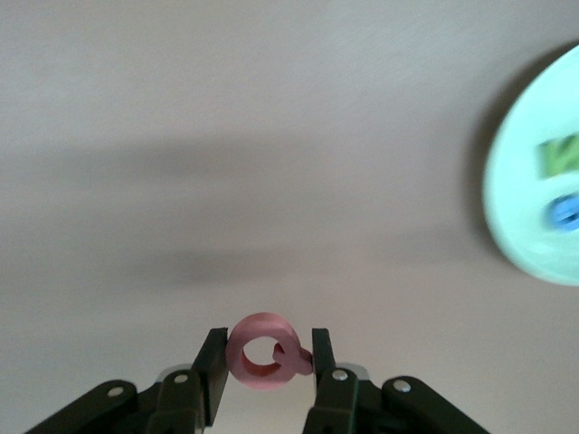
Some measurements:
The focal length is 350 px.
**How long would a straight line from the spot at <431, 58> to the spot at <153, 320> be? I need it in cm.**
32.4 centimetres

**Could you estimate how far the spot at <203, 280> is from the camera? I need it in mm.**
312 millimetres

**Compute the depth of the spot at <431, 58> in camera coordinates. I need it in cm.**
25.9 centimetres

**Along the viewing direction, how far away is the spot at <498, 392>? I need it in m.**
0.357 metres

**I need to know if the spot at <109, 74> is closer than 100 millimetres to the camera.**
No

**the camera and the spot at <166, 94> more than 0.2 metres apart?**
Yes

